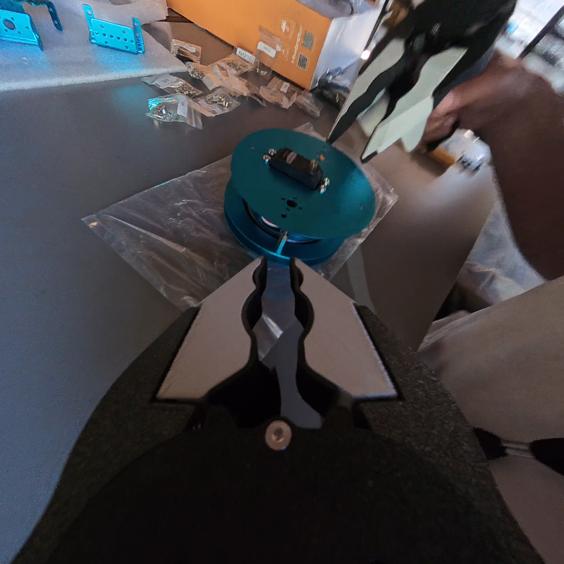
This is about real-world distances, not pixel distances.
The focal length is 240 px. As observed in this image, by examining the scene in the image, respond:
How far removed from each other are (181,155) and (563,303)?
376mm

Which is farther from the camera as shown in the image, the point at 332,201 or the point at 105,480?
the point at 332,201

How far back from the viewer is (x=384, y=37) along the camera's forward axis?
0.750ft

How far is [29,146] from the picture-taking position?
0.199 m

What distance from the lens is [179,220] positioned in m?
0.208

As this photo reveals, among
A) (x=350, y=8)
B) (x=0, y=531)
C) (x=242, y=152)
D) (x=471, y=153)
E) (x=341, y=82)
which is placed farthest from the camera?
(x=471, y=153)

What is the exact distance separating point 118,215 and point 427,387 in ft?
0.760

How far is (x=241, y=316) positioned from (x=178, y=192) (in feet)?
0.603

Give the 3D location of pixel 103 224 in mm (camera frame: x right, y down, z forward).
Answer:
(-140, -45, 186)

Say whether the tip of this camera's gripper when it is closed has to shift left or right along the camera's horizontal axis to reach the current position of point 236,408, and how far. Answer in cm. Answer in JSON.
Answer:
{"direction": "left", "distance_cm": 2.9}

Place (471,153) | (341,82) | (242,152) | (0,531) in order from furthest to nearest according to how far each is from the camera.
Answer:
(471,153) → (341,82) → (242,152) → (0,531)

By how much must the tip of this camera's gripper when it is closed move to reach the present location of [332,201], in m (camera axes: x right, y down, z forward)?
(0.040, -0.048, 0.032)

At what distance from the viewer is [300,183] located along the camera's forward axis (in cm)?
18.4

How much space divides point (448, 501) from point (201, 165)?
0.286m

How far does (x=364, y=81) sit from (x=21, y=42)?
1.176 feet

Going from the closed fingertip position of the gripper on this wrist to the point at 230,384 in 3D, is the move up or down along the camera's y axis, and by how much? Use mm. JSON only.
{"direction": "down", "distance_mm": 43}

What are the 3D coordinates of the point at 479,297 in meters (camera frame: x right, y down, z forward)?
(0.346, 0.027, 0.415)

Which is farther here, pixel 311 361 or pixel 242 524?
pixel 311 361

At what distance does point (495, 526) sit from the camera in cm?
4.3

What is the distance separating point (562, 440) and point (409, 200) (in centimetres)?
28.7

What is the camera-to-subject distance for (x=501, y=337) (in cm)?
21.0

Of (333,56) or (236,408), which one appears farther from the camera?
(333,56)

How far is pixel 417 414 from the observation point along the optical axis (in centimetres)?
5.9

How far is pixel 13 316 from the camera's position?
0.141 m

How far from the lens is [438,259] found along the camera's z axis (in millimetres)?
294

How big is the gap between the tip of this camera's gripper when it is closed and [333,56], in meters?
0.466

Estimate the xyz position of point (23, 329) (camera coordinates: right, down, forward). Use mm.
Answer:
(-153, 28, 140)
